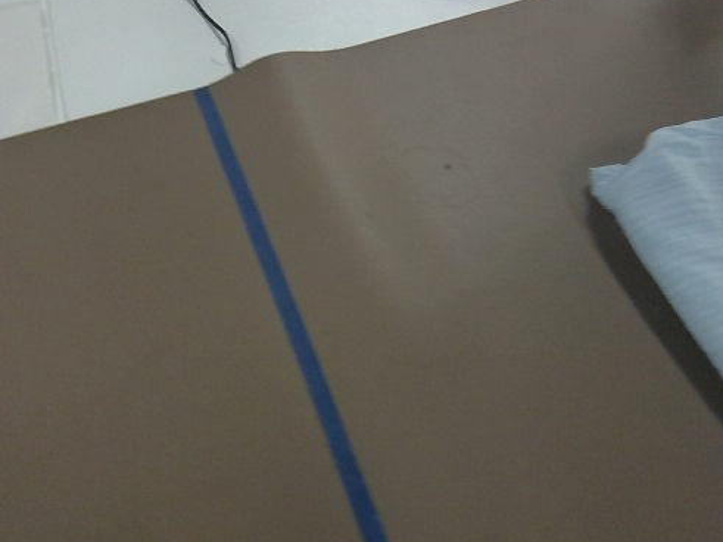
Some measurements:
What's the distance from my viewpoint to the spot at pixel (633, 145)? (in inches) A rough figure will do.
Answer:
17 in
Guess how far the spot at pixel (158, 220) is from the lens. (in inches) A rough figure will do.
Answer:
15 in
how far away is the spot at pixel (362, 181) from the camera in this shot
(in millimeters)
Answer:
400 mm
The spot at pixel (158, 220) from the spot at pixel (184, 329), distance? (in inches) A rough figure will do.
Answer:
3 in
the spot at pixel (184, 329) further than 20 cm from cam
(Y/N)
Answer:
Y
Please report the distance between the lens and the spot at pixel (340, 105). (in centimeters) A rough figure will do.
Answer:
43 cm
